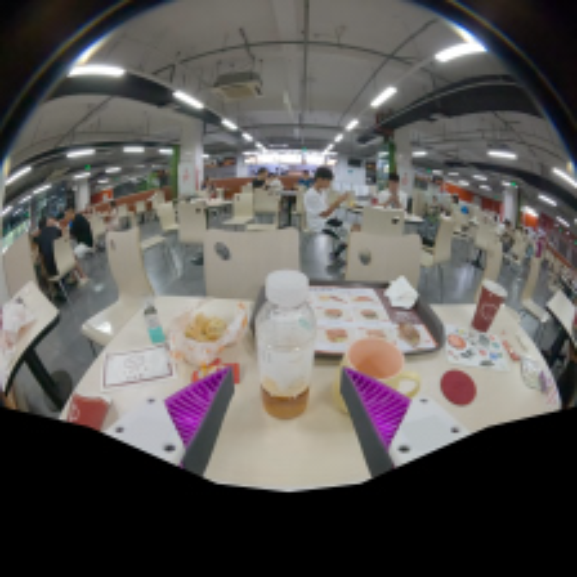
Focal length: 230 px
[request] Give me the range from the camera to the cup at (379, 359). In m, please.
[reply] Roughly 0.308 meters.
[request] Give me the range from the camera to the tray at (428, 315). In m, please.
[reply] Roughly 0.465 meters.
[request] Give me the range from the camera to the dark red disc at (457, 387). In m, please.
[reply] Roughly 0.291 meters.
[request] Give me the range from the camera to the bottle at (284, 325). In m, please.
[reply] Roughly 0.215 meters.
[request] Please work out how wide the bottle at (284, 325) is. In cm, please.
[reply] I'd estimate 5.6 centimeters.
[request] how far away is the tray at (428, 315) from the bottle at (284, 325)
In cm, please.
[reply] Around 42.5 centimeters.
